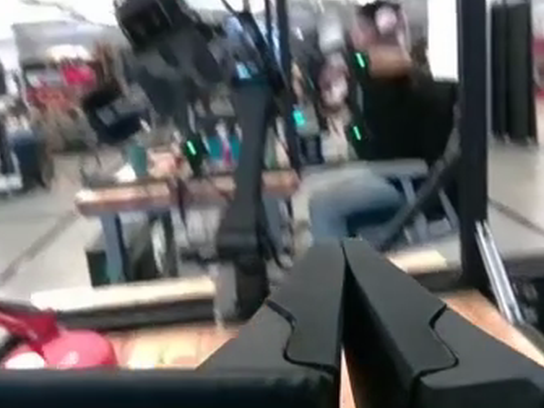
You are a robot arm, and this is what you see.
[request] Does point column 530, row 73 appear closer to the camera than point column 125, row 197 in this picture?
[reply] nope
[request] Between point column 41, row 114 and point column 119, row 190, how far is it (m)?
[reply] 4.07 m
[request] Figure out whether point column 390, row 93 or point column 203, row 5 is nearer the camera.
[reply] point column 203, row 5
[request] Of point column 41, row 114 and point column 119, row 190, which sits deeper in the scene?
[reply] point column 41, row 114
